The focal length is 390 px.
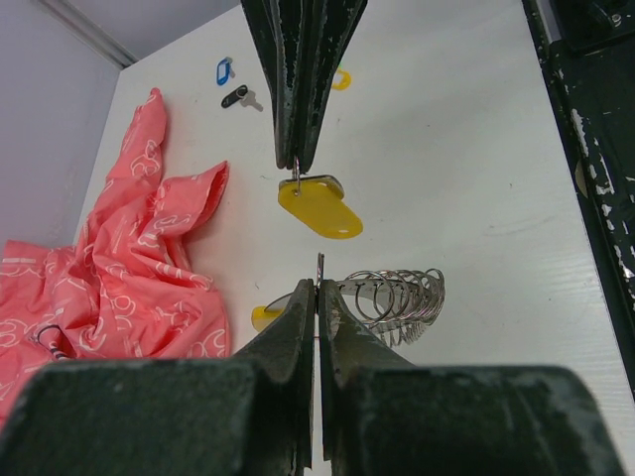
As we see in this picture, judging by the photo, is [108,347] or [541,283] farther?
[108,347]

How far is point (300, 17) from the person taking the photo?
0.104 metres

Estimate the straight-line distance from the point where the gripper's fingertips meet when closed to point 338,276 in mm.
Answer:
226

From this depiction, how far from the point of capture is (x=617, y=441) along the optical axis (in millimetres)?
239

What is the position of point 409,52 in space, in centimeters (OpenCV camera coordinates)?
(9.6, -20.8, 43.3)

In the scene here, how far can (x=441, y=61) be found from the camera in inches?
16.02

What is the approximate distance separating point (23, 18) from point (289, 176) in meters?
0.597

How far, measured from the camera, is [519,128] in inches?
13.42

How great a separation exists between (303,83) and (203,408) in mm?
104

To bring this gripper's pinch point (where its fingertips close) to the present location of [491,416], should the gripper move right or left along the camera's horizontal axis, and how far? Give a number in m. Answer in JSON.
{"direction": "right", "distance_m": 0.016}

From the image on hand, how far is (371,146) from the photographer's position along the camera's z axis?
1.345 ft

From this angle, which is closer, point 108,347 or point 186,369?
point 186,369

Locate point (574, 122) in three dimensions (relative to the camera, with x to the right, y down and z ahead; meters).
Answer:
(0.209, -0.095, 0.318)

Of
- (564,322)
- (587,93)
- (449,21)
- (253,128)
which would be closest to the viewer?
(564,322)

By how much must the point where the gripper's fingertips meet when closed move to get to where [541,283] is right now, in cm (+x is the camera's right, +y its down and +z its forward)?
(16.7, 1.5, 14.1)

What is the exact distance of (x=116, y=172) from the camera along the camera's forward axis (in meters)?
0.537

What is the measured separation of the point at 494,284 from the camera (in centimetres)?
30.5

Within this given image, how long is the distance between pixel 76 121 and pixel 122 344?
52.0cm

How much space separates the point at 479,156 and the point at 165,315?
34.8 cm

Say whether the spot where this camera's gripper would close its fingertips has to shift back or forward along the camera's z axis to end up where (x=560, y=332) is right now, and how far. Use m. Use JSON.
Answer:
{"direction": "forward", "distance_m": 0.124}

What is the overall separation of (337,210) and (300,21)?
6.6 cm

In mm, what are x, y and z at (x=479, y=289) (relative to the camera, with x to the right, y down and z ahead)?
(125, 41, 309)

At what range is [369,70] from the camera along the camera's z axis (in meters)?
0.451

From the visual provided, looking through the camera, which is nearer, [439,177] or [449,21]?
[439,177]

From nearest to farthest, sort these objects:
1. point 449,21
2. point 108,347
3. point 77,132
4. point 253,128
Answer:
point 108,347 → point 449,21 → point 253,128 → point 77,132

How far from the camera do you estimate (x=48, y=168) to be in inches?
25.53

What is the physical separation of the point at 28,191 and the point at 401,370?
29.97 inches
